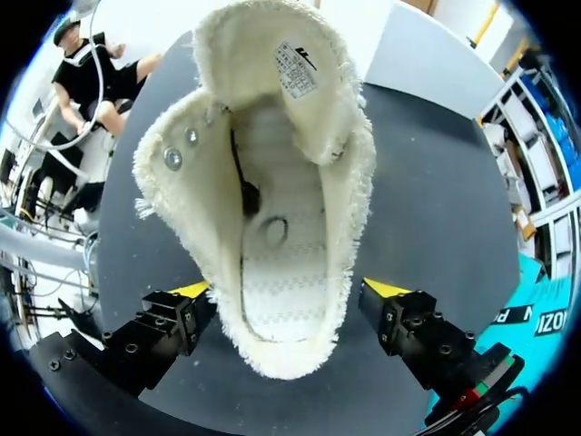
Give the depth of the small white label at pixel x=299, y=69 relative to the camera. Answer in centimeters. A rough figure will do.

Estimated at 7cm.

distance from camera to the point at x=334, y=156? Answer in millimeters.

I'd say 73mm.

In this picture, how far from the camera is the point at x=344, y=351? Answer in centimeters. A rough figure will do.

13cm, roughly.

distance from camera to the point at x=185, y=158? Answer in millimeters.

Maybe 79mm.

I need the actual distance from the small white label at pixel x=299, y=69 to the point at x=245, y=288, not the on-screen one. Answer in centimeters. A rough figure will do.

That's roughly 14cm.

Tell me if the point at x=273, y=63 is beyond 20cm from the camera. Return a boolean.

False

